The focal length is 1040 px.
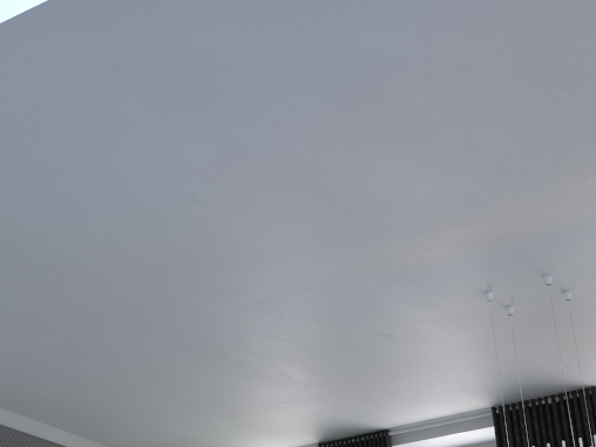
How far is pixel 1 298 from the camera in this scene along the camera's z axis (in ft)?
17.6

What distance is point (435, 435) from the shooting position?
24.9 ft

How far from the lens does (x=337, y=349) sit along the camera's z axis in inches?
244

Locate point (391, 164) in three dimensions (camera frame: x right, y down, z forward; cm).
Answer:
(38, -24, 430)

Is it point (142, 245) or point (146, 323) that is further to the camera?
point (146, 323)

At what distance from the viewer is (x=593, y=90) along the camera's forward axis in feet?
12.8

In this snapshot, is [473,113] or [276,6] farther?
[473,113]

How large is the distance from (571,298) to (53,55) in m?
3.25

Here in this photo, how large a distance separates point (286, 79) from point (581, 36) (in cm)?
100

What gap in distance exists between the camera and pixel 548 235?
16.2 ft

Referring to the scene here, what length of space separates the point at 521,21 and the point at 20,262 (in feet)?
8.81

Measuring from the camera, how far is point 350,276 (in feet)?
17.3

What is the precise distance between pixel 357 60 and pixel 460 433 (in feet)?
14.7

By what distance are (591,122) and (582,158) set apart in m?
0.27

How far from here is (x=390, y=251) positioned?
5.03 metres

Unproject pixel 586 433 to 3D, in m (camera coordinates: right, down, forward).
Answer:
(1.84, 1.35, 6.88)

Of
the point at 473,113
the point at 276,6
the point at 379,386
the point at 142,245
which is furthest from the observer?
the point at 379,386

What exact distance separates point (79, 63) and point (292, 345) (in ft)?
9.64

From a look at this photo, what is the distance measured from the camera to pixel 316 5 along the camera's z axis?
11.1 ft

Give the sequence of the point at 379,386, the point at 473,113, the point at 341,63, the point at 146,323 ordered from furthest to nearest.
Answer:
the point at 379,386
the point at 146,323
the point at 473,113
the point at 341,63

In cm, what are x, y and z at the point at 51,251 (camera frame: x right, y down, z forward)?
(-118, 13, 489)

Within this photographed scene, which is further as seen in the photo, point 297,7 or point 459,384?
point 459,384

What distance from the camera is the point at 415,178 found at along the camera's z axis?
4.41 meters
